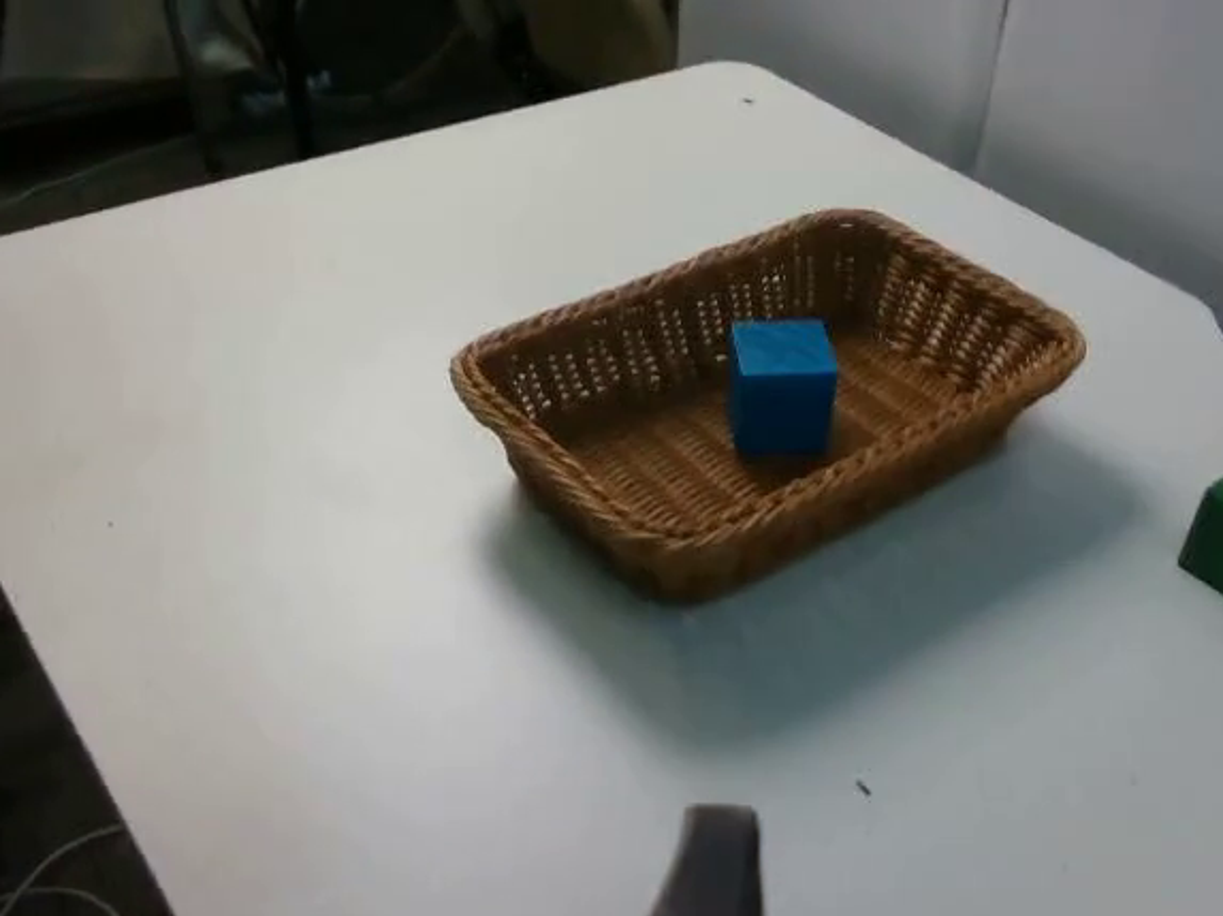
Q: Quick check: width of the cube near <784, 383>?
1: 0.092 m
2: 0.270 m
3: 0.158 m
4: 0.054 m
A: 4
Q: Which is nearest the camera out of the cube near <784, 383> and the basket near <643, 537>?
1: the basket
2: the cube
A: 1
